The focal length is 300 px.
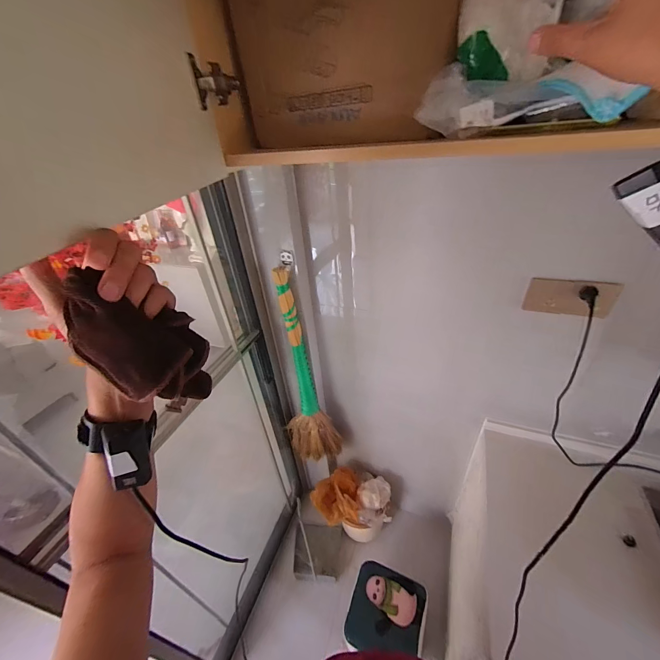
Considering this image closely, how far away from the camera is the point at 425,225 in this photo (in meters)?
1.278

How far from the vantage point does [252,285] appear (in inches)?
37.00

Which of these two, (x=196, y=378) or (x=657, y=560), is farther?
(x=657, y=560)

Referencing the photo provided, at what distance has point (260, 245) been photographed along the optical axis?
91.2 cm

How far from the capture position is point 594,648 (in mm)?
576

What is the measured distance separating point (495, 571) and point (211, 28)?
1.161m

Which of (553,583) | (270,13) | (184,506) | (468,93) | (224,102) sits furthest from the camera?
(184,506)

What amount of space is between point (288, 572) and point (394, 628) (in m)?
0.493

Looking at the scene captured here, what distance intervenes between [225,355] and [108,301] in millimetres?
706

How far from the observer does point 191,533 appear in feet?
4.854

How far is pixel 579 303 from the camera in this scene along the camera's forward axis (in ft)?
2.221

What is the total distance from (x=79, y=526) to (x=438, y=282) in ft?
4.354

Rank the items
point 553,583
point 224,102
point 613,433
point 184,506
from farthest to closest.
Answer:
point 184,506 → point 613,433 → point 553,583 → point 224,102

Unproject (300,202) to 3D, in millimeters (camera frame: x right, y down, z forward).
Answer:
(-83, -356, 833)

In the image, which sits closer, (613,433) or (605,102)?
(605,102)

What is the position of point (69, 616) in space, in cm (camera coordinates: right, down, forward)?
(-25.5, 28.0, 29.2)

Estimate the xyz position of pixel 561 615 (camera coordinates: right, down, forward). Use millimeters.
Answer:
(481, 594, 623)

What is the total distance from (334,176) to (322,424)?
119.7cm

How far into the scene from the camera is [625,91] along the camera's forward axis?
0.293m

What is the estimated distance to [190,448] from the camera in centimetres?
156.7

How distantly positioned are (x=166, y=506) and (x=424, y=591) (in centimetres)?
120.6

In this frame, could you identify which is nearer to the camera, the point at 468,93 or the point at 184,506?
the point at 468,93

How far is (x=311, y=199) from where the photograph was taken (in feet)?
4.459
